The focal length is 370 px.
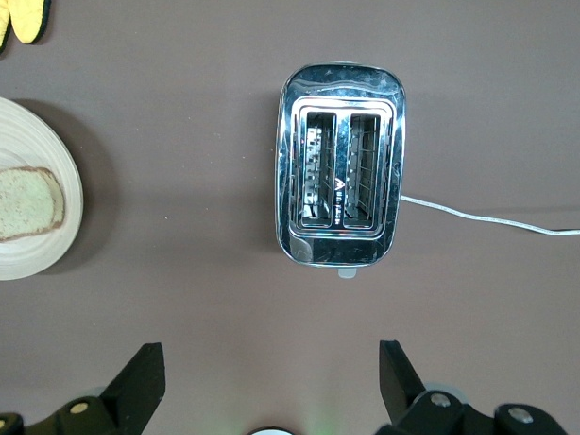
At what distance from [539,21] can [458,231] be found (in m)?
0.356

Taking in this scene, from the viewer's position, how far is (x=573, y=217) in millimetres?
624

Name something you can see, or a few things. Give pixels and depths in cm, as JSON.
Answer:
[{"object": "plate", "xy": [29, 148], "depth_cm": 59.3}, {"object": "toaster", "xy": [341, 166], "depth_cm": 44.3}]

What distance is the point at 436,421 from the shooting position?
0.095m

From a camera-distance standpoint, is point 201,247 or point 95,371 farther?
point 95,371

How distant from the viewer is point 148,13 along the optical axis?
572 millimetres

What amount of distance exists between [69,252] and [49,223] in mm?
60

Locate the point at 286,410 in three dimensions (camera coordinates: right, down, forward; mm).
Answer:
(-6, 373, 704)

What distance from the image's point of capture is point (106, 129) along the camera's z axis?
60.7 centimetres

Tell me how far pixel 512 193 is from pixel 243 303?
0.508m

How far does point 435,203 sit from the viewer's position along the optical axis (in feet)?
2.046

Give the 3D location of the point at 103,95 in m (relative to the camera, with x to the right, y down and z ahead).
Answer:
(-0.305, -0.200, 0.597)

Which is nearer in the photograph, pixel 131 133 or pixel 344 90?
pixel 344 90

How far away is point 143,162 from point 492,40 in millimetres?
604

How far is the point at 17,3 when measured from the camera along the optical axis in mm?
555

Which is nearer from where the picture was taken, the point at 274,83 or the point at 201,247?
the point at 274,83

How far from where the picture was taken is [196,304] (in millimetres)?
663

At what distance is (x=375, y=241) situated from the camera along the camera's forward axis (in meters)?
0.454
